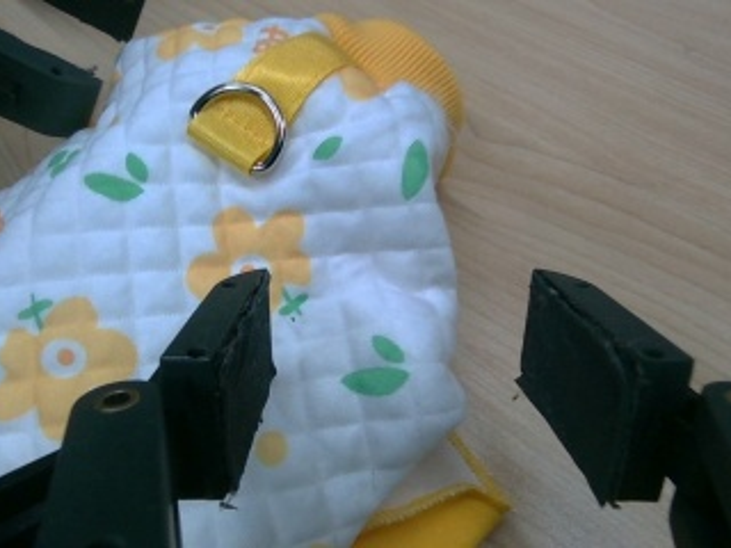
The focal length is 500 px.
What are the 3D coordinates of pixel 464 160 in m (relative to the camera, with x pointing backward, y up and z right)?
(-0.190, 0.043, 0.038)

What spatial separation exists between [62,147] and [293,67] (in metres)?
0.074

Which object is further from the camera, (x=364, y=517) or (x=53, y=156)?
(x=53, y=156)

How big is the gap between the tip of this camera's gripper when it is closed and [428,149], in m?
0.038

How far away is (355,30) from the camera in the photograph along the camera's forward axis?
0.476ft

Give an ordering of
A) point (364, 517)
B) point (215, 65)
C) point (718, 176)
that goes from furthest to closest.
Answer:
point (718, 176) → point (215, 65) → point (364, 517)

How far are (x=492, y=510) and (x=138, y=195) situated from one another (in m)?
0.113

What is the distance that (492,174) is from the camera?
18.5 centimetres

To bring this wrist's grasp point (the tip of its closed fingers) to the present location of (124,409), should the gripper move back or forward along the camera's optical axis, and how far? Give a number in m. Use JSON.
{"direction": "back", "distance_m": 0.051}

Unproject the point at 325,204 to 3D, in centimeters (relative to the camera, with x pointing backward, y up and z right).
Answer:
(-11.7, 1.6, -0.9)

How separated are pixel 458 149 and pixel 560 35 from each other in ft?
0.282

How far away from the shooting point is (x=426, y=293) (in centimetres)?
11.8

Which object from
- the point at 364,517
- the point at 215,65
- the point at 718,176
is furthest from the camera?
the point at 718,176

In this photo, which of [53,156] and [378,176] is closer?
[378,176]

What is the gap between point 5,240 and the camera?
0.113 metres

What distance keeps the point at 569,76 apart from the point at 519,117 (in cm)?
3.4

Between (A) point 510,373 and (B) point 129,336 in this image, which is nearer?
(B) point 129,336

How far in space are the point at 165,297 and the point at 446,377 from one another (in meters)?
0.065

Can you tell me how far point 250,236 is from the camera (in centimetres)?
11.7

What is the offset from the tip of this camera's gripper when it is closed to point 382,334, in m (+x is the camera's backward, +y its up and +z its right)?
(0.004, -0.007, -0.003)

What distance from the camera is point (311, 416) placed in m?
0.103

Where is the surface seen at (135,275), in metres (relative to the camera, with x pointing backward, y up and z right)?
(-0.110, 0.000, -0.052)

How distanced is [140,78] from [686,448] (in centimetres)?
15.0

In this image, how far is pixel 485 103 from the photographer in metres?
0.206

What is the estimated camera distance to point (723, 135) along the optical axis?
184 millimetres

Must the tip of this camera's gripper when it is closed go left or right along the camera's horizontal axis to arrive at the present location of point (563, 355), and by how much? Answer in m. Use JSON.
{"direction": "right", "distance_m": 0.027}

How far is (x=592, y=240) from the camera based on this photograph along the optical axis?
0.543ft
